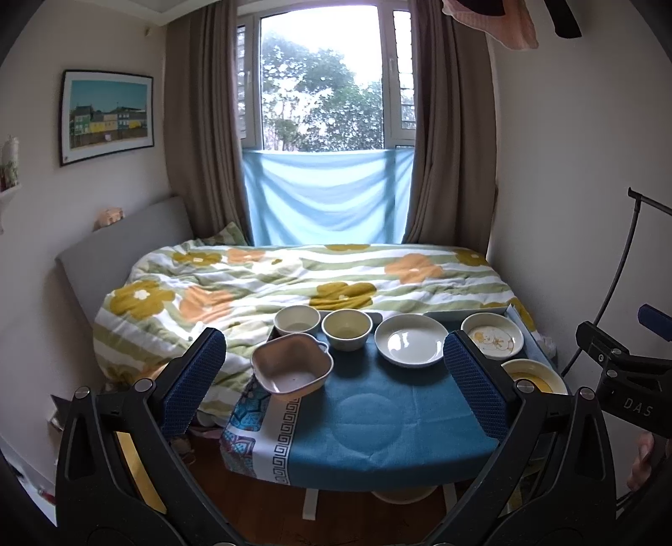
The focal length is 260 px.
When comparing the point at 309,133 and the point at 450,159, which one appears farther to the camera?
the point at 309,133

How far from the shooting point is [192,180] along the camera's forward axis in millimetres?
1568

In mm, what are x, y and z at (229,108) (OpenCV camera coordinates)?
(-691, -958, 1371)

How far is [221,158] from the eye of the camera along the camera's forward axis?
1.504 m

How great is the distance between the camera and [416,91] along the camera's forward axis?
4.085ft

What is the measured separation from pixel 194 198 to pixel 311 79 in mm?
1165

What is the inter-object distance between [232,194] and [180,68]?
105.5 cm

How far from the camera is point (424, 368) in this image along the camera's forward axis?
502 mm

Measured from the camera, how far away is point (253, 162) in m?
1.648

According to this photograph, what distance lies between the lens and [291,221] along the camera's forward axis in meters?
1.797

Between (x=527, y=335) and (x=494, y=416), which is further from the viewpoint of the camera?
(x=527, y=335)

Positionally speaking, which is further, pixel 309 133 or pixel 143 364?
pixel 309 133

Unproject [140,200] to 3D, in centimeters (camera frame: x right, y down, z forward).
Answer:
(-121.6, -35.0, 124.0)

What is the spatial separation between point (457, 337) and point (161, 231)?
1.682 m

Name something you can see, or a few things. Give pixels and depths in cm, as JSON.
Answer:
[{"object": "pink bowl", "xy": [292, 370], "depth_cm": 51.8}, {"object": "cream bowl", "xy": [347, 329], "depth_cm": 61.2}, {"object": "table", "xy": [378, 437], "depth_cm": 36.0}, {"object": "white bowl", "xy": [297, 320], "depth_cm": 64.2}]

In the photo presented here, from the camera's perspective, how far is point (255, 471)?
30.9cm

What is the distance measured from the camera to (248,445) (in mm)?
335

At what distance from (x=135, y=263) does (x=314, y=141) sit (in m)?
1.338
